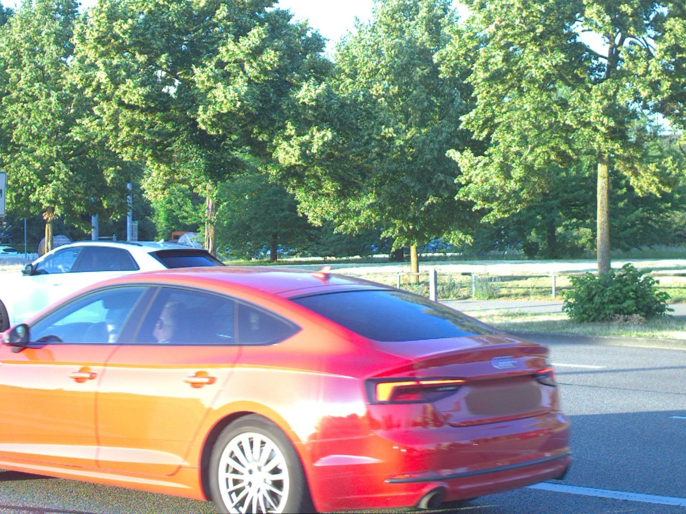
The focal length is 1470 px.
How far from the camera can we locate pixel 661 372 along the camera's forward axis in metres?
18.6

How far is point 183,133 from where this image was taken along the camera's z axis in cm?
3297

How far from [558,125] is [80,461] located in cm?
1963

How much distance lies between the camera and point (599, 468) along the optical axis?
7074mm

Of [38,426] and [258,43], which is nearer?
[38,426]

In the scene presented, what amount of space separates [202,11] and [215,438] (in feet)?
85.6

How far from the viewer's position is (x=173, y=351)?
7958mm

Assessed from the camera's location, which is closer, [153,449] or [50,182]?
[153,449]

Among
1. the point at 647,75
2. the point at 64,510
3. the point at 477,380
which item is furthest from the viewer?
the point at 647,75

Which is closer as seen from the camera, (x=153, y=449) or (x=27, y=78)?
(x=153, y=449)

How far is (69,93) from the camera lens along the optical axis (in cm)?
4290

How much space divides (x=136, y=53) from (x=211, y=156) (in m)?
2.88

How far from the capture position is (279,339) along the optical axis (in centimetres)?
749

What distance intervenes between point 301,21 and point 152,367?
26.6 metres

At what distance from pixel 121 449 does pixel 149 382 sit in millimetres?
463

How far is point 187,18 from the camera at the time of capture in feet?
105

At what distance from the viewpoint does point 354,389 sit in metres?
7.06

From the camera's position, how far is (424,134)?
38.9m

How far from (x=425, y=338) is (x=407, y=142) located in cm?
2608

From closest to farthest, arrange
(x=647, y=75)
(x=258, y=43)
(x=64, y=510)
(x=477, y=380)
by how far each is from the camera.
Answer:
1. (x=477, y=380)
2. (x=64, y=510)
3. (x=647, y=75)
4. (x=258, y=43)

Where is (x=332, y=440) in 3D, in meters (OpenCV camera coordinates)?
(-0.05, 0.88, 7.07)

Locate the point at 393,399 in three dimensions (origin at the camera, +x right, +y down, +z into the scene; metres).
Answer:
(0.24, 0.66, 6.90)

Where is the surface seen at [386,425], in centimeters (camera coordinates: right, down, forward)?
(20, 78, 688)
